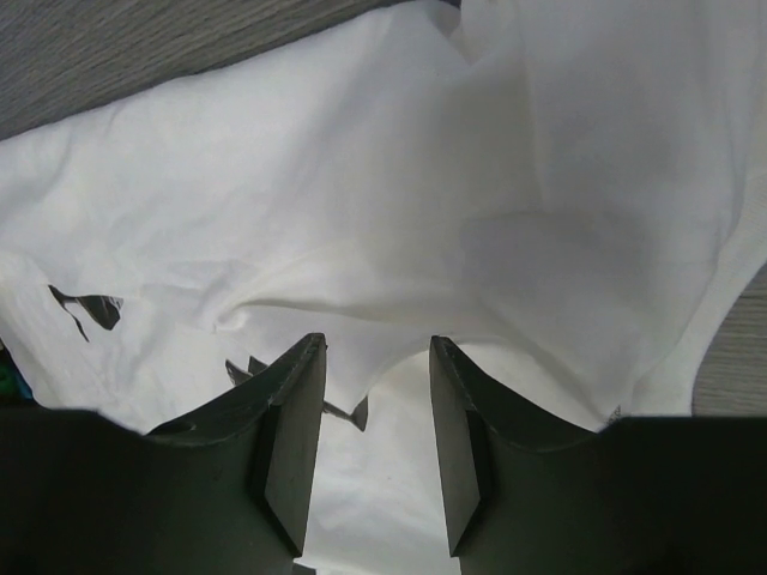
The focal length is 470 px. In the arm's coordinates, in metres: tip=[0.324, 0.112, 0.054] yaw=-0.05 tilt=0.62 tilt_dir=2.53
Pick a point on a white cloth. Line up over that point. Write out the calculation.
White cloth: at (507, 176)
Spot straight below the gripper: (426, 294)
Error right in the picture ≈ 0.024 m
Error up in the picture ≈ 0.049 m
Picture right, in the arm's axes = (cos(yaw), sin(yaw)) = (cos(-0.05), sin(-0.05)) = (0.999, -0.050)
Picture up, in the arm's axes = (-sin(yaw), cos(yaw)) = (0.050, 0.999)
Move = error right × picture right + error up × picture up = 0.024 × (0.999, -0.050) + 0.049 × (0.050, 0.999) = (0.026, 0.048) m
Goal = tip + move = (0.324, 0.112) + (0.026, 0.048) = (0.350, 0.160) m
Distance to move = √(0.026² + 0.048²) = 0.055 m
Already lined up (within 0.02 m)? 0.055 ≥ 0.02, so no
